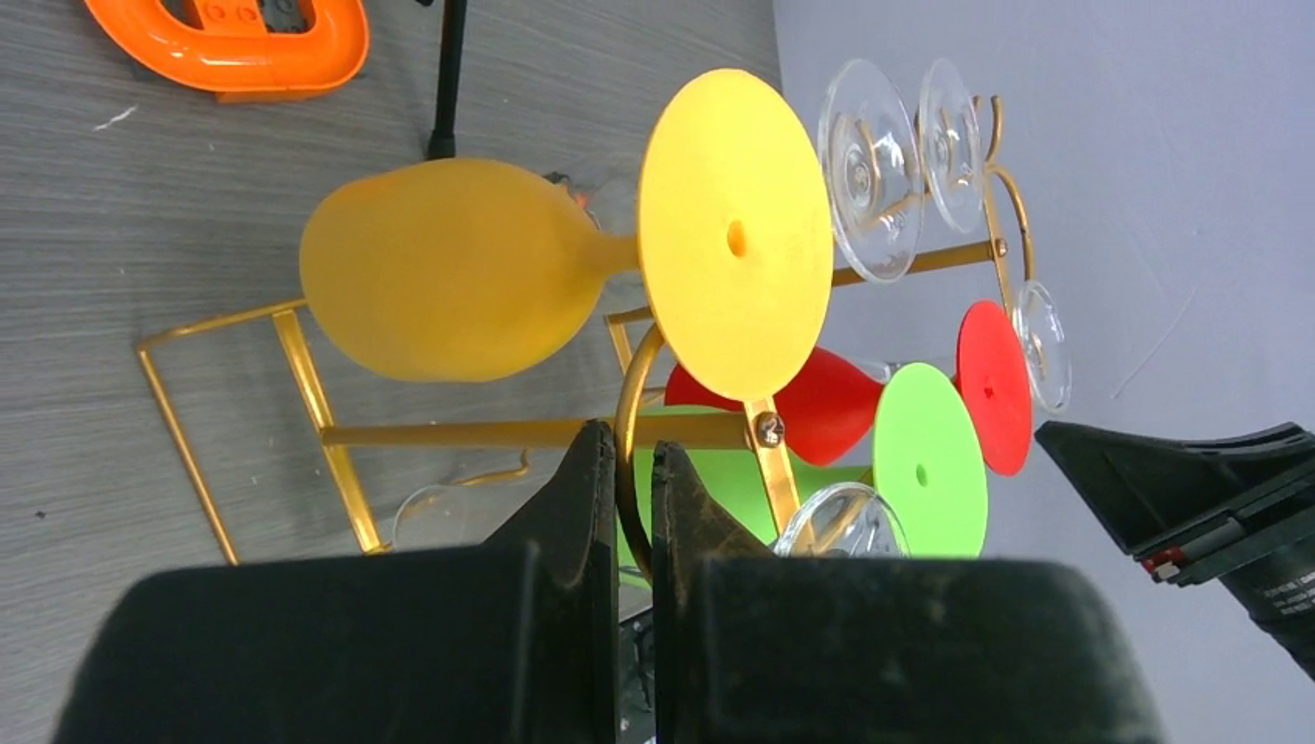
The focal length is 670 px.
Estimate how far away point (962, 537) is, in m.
0.23
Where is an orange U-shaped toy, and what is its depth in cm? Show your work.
Location: (220, 55)
Endpoints: (124, 51), (366, 51)
Apparent size = 366 - 124 = 242 px
Actual size ≈ 12.7 cm
Distance from the camera = focal length × actual size / apparent size = 670 × 12.7 / 242 = 35.2 cm
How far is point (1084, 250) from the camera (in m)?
0.69
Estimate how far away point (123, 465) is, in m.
0.34
